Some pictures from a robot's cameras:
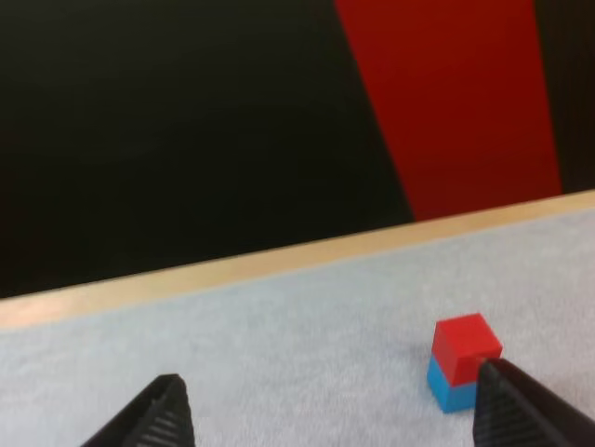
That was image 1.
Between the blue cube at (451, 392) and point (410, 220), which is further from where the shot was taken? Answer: point (410, 220)
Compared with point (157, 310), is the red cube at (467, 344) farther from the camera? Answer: no
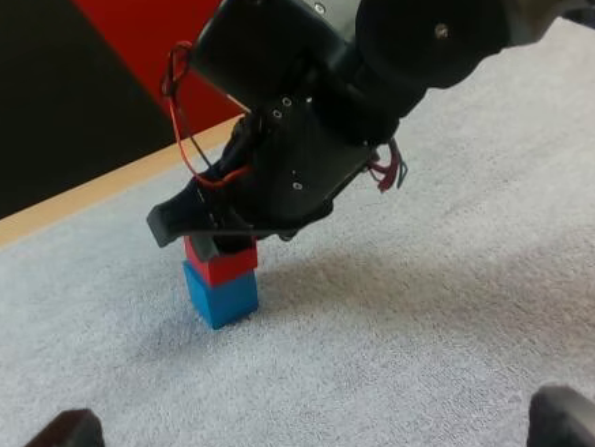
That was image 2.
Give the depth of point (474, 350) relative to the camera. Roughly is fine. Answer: about 567 mm
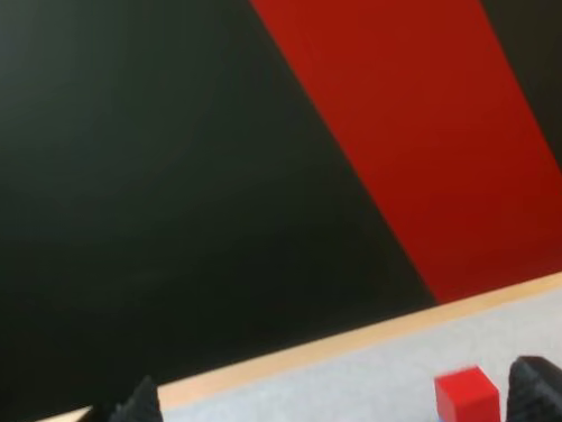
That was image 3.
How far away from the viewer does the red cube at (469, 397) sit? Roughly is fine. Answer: about 544 mm
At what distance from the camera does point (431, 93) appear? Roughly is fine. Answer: about 1041 mm
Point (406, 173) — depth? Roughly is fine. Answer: about 1085 mm
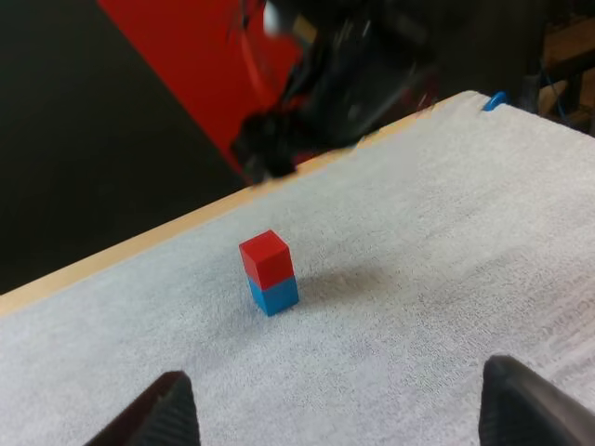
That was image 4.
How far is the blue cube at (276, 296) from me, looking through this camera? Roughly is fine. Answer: about 601 mm
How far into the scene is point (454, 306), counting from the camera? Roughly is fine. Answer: about 585 mm
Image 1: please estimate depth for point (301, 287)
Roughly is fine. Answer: about 628 mm
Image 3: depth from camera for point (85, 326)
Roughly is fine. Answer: about 1085 mm
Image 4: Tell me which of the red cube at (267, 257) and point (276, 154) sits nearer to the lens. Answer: point (276, 154)
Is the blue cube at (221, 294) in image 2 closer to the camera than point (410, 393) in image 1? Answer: no
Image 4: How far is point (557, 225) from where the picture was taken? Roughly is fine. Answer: about 663 mm
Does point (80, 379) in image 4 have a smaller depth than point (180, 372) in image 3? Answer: yes
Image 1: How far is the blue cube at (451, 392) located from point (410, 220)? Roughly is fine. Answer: about 668 mm
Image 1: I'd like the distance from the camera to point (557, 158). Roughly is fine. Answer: about 1104 mm
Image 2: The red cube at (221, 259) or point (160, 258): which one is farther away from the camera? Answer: point (160, 258)
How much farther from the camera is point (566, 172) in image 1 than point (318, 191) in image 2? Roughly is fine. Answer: 666 mm
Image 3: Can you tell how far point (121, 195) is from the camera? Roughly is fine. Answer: about 1014 mm
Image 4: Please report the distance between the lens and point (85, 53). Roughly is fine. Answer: about 917 mm
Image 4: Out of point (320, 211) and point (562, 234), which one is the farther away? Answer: point (320, 211)
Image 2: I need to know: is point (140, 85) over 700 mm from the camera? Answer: yes
